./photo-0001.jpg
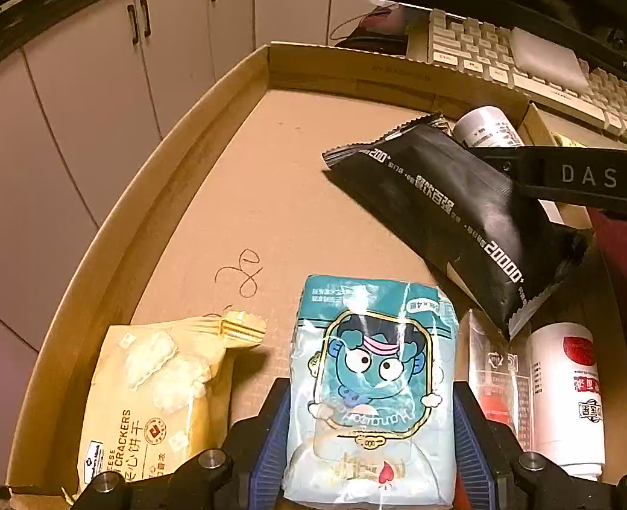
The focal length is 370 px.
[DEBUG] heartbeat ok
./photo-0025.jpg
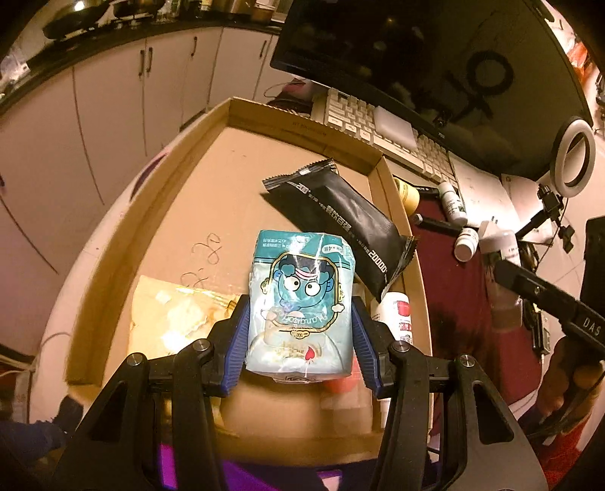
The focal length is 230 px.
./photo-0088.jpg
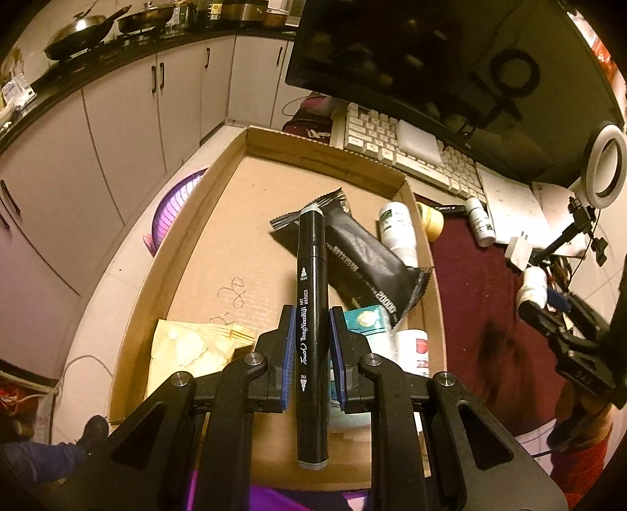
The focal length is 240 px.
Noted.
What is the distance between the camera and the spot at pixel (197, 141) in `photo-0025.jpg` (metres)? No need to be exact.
Roughly 0.18 m
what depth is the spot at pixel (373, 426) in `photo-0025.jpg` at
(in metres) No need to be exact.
Roughly 0.12 m
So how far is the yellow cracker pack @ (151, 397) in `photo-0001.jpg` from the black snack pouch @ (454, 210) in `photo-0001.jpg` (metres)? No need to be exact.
Roughly 0.13 m
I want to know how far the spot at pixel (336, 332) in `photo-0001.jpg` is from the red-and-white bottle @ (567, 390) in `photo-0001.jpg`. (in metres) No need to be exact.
Roughly 0.09 m
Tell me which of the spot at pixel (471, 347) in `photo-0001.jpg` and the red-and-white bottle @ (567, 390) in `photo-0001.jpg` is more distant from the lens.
The spot at pixel (471, 347) in `photo-0001.jpg`
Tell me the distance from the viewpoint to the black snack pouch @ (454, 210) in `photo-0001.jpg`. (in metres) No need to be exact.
Roughly 0.14 m
